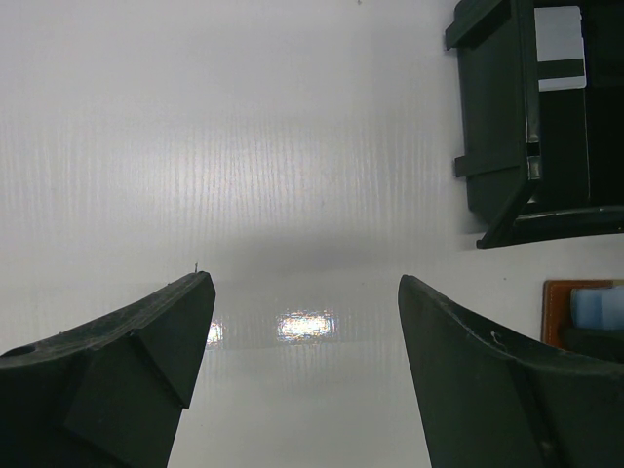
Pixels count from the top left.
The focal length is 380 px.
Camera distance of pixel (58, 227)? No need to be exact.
Approximately 24 centimetres.
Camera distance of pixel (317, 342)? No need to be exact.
Approximately 27 centimetres.
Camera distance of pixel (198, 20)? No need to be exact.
Approximately 25 centimetres.
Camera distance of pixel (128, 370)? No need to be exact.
Approximately 8 centimetres.
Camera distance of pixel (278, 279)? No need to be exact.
Approximately 26 centimetres.
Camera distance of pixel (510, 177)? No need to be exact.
Approximately 21 centimetres.
